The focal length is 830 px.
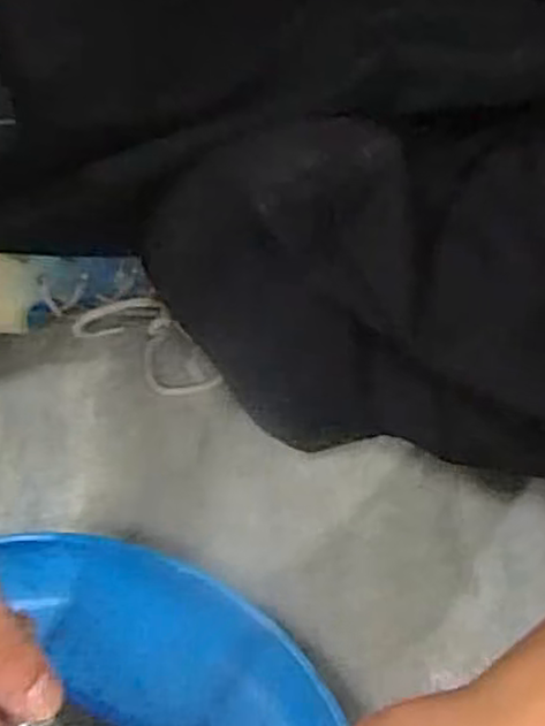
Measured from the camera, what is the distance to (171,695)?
349mm

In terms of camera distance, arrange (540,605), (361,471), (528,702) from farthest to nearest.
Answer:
(361,471) > (540,605) > (528,702)

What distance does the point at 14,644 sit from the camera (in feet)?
0.862

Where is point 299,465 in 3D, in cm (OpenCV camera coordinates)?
(1.4, 4.9, 39.2)

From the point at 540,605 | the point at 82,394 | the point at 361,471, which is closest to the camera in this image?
the point at 540,605

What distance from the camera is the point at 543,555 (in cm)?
35.7

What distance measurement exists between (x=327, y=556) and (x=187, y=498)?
7.3 cm

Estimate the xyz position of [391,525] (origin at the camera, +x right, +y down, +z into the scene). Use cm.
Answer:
(5.6, 7.5, 37.3)

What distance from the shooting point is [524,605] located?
34.9 cm

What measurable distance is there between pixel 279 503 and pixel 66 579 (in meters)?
0.097

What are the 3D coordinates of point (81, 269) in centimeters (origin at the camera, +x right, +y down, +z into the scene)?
(-8.6, -4.2, 39.9)

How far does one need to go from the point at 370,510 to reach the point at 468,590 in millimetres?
57

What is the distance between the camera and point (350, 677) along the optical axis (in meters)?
0.343

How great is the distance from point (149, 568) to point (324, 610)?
3.06 inches

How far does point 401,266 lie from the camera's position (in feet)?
0.994

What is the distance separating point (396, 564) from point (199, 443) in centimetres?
11.3

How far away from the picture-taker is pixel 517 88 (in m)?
0.306

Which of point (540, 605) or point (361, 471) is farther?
point (361, 471)

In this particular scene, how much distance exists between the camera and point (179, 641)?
352mm

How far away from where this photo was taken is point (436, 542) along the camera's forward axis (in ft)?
1.205

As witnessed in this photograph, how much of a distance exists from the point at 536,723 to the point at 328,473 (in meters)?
0.207
